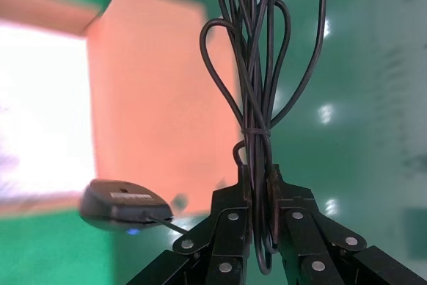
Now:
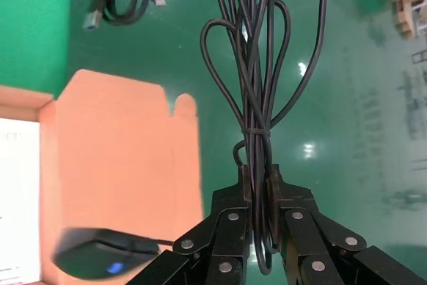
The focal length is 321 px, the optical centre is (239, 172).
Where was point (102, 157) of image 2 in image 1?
[145, 80]
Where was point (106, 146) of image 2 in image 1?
[149, 70]
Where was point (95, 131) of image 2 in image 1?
[138, 55]
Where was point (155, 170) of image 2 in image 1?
[194, 96]
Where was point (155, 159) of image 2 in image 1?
[193, 86]
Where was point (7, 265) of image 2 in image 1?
[65, 178]
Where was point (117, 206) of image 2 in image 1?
[160, 128]
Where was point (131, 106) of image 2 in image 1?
[170, 31]
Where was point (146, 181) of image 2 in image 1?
[186, 107]
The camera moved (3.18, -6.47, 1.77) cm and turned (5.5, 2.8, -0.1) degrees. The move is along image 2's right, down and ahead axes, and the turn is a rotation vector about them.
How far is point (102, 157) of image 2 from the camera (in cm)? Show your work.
In image 1: (145, 80)
Lens distortion: small
Without the rotation = (145, 80) rotated by (-5.5, -2.8, 0.1) degrees = (130, 111)
Disparity in y = 111 - 157 = -46 px
Pixels from centre = 111 - 172 = -61 px
Depth = (focal length × move down - pixels from centre × move ahead) / disparity = (321 × (-6.47) - (-61) × 1.77) / (-46) = (-2076.87 - (-107.97)) / (-46) = -1968.9 / (-46) = 42.8 cm
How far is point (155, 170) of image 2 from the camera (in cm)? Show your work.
In image 1: (194, 96)
Lens distortion: small
Without the rotation = (194, 96) rotated by (-5.5, -2.8, 0.1) degrees = (179, 127)
Disparity in y = 127 - 170 = -43 px
Pixels from centre = 127 - 172 = -45 px
Depth = (focal length × move down - pixels from centre × move ahead) / disparity = (321 × (-6.47) - (-45) × 1.77) / (-43) = (-2076.87 - (-79.65)) / (-43) = -1997.22 / (-43) = 46.4 cm
